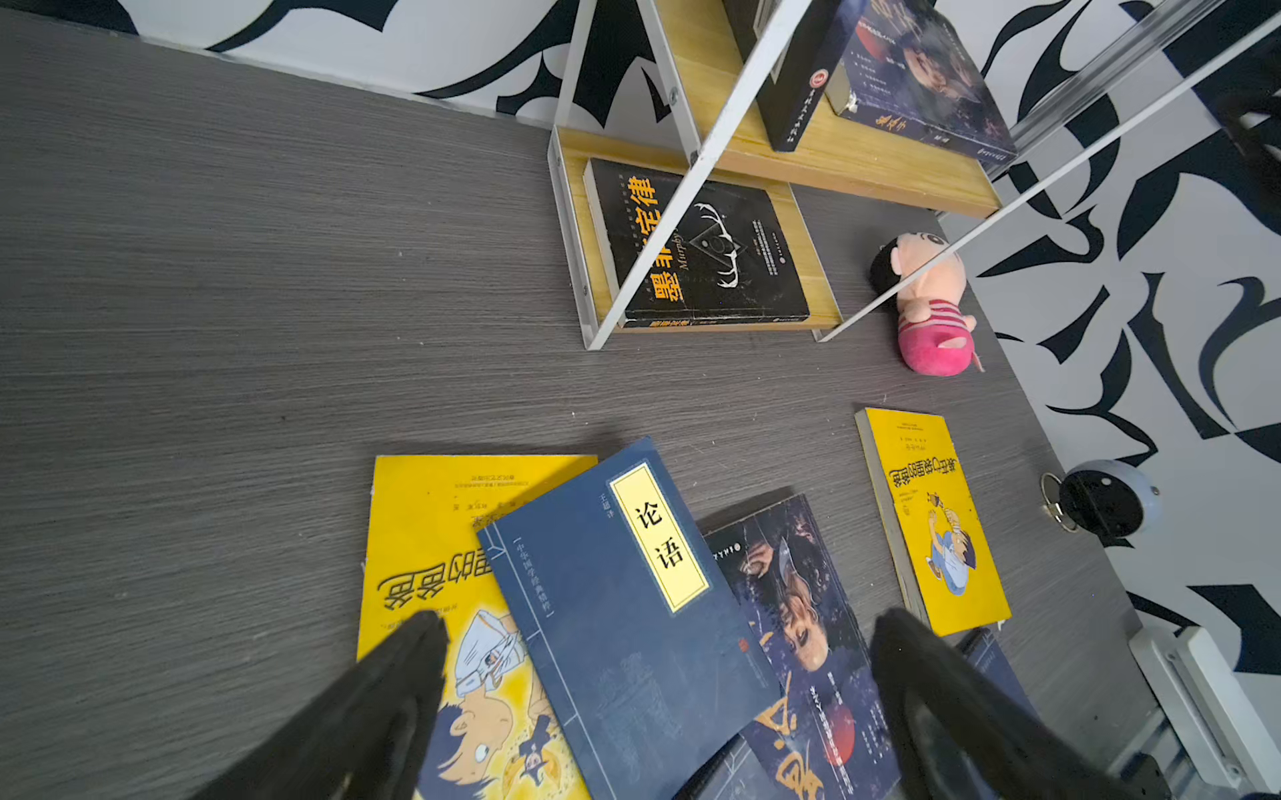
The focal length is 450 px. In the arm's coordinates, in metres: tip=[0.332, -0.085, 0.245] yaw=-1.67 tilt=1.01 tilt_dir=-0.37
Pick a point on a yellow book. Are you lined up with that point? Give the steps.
Yellow book: at (496, 751)
Where the gripper would land if lowered straight down: (508, 641)
Error right in the picture ≈ 0.001 m
Error up in the picture ≈ -0.050 m
Picture right, in the arm's axes = (cos(yaw), sin(yaw)) = (cos(-1.67), sin(-1.67)) = (-0.099, -0.995)
Picture up, in the arm's axes = (-sin(yaw), cos(yaw)) = (0.995, -0.099)
Move = error right × picture right + error up × picture up = 0.001 × (-0.099, -0.995) + (-0.050) × (0.995, -0.099) = (-0.050, 0.004) m
Goal = tip + move = (0.332, -0.085) + (-0.050, 0.004) = (0.282, -0.081) m
Distance to move = √((-0.050)² + 0.004²) = 0.050 m
Lined up (within 0.02 m)? 0.050 ≥ 0.02, so no
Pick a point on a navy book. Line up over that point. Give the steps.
Navy book: at (820, 737)
Where the gripper would land if lowered straight down: (508, 641)
Error right in the picture ≈ 0.232 m
Error up in the picture ≈ -0.060 m
Picture right, in the arm's axes = (cos(yaw), sin(yaw)) = (cos(-1.67), sin(-1.67)) = (-0.099, -0.995)
Picture up, in the arm's axes = (-sin(yaw), cos(yaw)) = (0.995, -0.099)
Move = error right × picture right + error up × picture up = 0.232 × (-0.099, -0.995) + (-0.060) × (0.995, -0.099) = (-0.083, -0.225) m
Goal = tip + move = (0.332, -0.085) + (-0.083, -0.225) = (0.249, -0.310) m
Distance to move = √((-0.083)² + (-0.225)²) = 0.240 m
Lined up already (within 0.02 m)? 0.240 ≥ 0.02, so no
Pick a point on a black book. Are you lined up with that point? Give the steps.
Black book: at (722, 273)
Where the gripper would land if lowered straight down: (508, 641)
Error right in the picture ≈ 0.148 m
Error up in the picture ≈ 0.282 m
Picture right, in the arm's axes = (cos(yaw), sin(yaw)) = (cos(-1.67), sin(-1.67)) = (-0.099, -0.995)
Picture up, in the arm's axes = (-sin(yaw), cos(yaw)) = (0.995, -0.099)
Move = error right × picture right + error up × picture up = 0.148 × (-0.099, -0.995) + 0.282 × (0.995, -0.099) = (0.266, -0.175) m
Goal = tip + move = (0.332, -0.085) + (0.266, -0.175) = (0.598, -0.260) m
Distance to move = √(0.266² + (-0.175)²) = 0.318 m
Lined up (within 0.02 m)? 0.318 ≥ 0.02, so no
